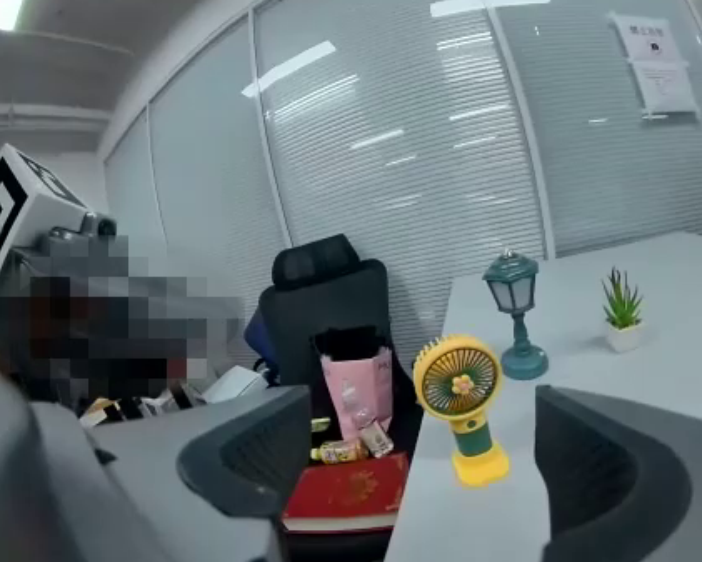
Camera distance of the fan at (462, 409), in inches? 7.6 in.
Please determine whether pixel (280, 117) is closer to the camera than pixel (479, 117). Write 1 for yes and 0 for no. 0
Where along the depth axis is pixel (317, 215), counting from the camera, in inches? 43.4 in.
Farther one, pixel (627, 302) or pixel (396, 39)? Pixel (396, 39).
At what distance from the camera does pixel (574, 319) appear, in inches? 14.3 in.
